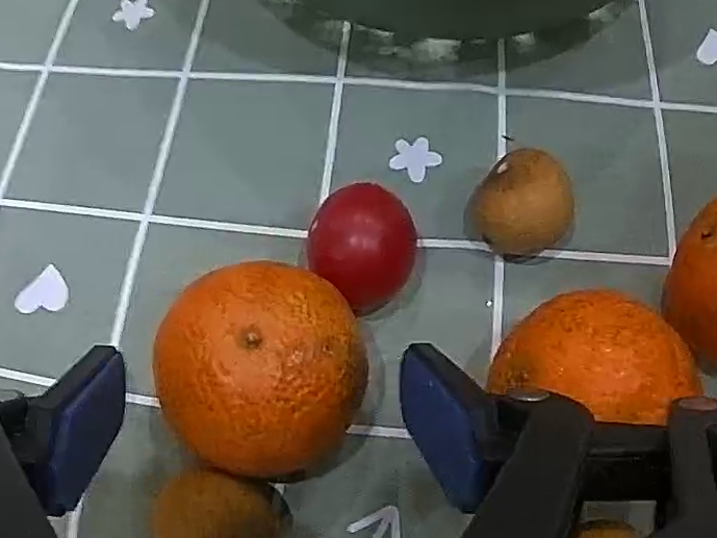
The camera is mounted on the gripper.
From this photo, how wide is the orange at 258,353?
Roughly 44 millimeters
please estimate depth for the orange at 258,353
Roughly 150 millimeters
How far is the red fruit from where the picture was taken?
Roughly 175 millimeters
